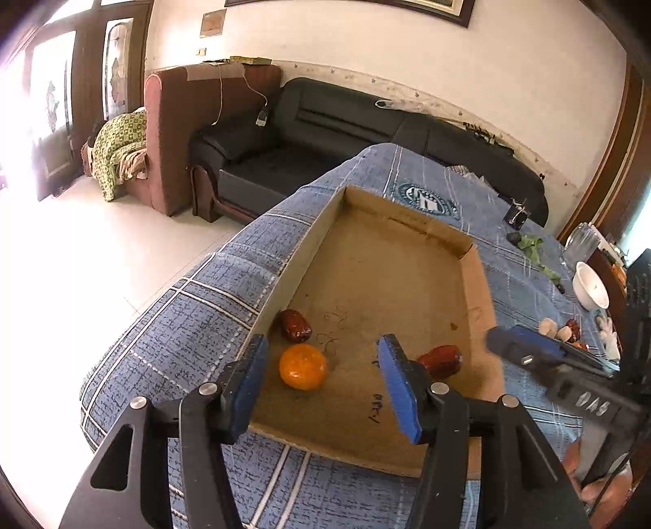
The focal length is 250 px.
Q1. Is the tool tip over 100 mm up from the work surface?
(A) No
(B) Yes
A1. A

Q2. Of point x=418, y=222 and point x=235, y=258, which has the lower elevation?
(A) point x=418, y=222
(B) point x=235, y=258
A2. B

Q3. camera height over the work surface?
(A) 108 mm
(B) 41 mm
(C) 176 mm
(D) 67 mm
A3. C

